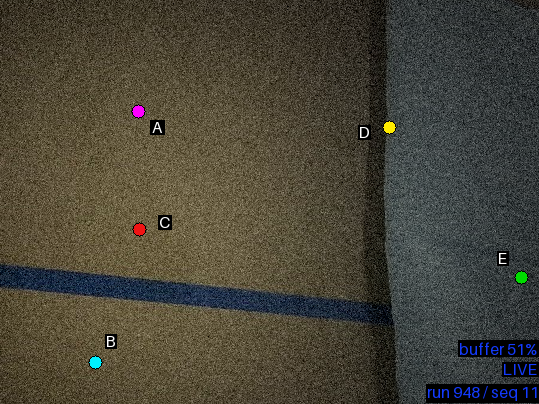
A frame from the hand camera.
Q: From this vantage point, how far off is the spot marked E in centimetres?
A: approx. 29.4 centimetres
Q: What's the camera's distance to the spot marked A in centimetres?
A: approx. 26.8 centimetres
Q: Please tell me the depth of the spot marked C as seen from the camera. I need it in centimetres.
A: approx. 25.6 centimetres
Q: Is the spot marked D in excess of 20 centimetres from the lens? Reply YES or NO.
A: YES
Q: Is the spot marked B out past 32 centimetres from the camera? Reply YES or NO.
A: NO
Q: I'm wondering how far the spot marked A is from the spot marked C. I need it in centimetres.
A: approx. 5.7 centimetres
